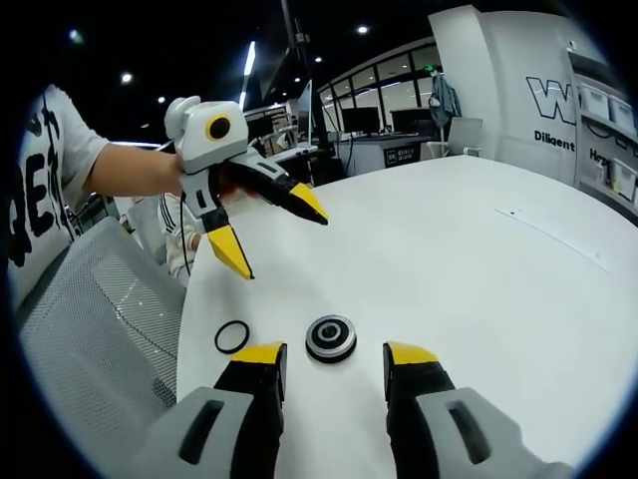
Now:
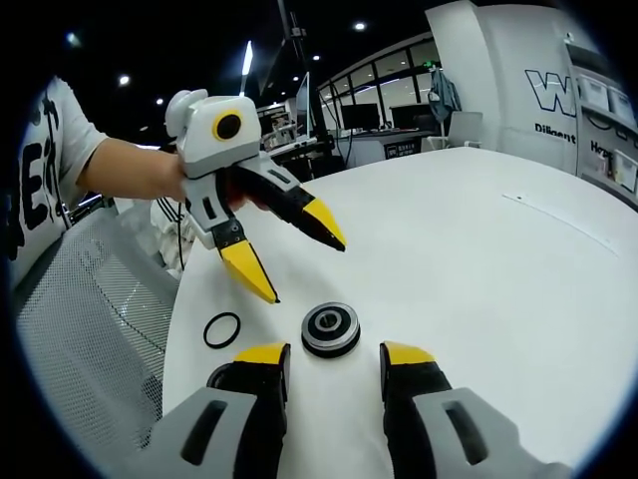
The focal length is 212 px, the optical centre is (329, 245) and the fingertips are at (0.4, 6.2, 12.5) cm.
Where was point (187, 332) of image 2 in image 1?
[197, 338]
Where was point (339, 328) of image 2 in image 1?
[338, 338]
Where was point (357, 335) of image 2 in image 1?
[354, 344]
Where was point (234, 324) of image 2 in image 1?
[244, 332]
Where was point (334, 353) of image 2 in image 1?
[334, 359]
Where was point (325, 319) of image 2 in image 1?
[326, 330]
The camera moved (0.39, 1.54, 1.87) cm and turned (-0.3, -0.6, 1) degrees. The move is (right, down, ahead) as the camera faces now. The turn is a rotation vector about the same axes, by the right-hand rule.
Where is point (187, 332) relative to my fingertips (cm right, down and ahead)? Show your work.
Match in image 1: (197, 338)
Lens distortion: too large to triangulate
Depth by eye ≈ 17.4 cm
Right of the camera ≈ -15.0 cm
Down from the camera ≈ 9.3 cm
From the fingertips = (right, down, depth) − fingertips = (-15.0, 9.3, 17.4) − (0.4, 6.2, 12.5) = (-15.4, 3.1, 4.9) cm
Between the fingers? no
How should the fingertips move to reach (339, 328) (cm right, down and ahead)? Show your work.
Match in image 1: (338, 338)
Lens distortion: small
With the camera's turn undone = (338, 338) rotated by (0.3, 0.6, -1) degrees = (342, 337)
Disparity in y = 337 − 328 = 9 px, too small to triangulate
Depth by eye ≈ 13.5 cm
Right of the camera ≈ 0.7 cm
Down from the camera ≈ 5.6 cm
From the fingertips = (right, down, depth) − fingertips = (0.7, 5.6, 13.5) − (0.4, 6.2, 12.5) = (0.3, -0.6, 1.0) cm
Between the fingers? maybe
